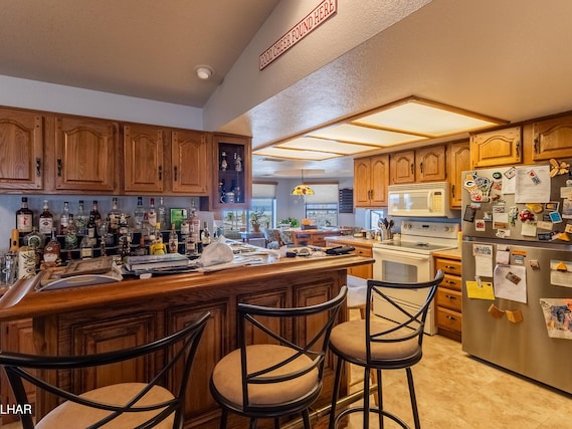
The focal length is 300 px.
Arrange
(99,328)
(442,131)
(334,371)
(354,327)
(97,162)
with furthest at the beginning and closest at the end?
(442,131)
(97,162)
(334,371)
(354,327)
(99,328)

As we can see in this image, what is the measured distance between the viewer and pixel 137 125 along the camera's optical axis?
2.58 meters

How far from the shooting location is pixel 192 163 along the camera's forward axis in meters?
2.86

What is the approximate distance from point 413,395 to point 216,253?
4.18ft

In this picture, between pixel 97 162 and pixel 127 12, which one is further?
pixel 97 162

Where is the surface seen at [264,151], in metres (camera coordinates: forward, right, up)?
(3.95, -0.28, 0.83)

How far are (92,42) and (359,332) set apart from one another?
2.53 m

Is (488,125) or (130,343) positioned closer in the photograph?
(130,343)

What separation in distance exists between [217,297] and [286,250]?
2.61 feet

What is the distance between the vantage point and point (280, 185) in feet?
29.5

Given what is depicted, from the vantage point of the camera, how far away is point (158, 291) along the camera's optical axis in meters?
1.28

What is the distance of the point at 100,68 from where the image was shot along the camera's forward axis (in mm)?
2314

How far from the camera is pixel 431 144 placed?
3616mm

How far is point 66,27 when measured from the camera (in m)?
1.92

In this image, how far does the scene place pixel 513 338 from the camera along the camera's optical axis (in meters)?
2.54

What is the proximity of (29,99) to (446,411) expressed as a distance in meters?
3.94

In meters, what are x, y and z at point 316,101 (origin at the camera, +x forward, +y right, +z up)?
(2.03, 0.20, 0.76)

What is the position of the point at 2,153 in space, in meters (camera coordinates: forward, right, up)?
(2.10, -2.01, 0.43)

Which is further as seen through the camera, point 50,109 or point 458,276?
point 458,276

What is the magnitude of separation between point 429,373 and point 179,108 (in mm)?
3406

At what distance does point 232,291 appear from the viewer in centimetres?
161

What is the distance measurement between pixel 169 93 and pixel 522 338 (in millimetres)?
3703

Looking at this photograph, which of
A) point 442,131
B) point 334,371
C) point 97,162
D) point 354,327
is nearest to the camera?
point 354,327
